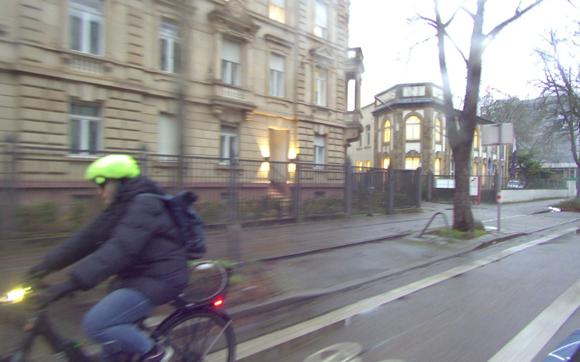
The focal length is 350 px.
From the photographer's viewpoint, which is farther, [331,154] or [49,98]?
[331,154]

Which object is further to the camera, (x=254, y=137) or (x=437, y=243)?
(x=254, y=137)

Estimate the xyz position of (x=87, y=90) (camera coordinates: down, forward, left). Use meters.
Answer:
(-3.13, 12.43, 7.29)

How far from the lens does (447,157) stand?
3228 cm

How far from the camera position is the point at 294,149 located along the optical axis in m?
19.6

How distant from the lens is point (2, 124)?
11.0m

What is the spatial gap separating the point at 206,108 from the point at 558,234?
13.8 meters

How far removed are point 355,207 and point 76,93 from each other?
10993 millimetres

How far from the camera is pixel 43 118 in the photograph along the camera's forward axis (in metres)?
11.6

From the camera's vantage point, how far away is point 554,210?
21.6 metres

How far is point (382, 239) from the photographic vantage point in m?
9.54

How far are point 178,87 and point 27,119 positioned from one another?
9962 millimetres

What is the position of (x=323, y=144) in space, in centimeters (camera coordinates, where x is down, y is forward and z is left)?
(-210, 2136, -201)

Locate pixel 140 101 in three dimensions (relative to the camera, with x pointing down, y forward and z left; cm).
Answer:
(-304, 1382, 593)

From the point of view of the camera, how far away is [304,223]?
37.3 ft

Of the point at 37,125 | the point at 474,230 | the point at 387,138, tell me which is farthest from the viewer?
the point at 387,138

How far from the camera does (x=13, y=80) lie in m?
11.2

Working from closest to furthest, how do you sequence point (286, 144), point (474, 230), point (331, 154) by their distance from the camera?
point (474, 230) < point (286, 144) < point (331, 154)

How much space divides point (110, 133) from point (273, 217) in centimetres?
700

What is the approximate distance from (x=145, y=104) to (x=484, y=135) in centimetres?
1258

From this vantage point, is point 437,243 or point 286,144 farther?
point 286,144

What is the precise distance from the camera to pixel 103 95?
1282 cm

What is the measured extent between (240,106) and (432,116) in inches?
780
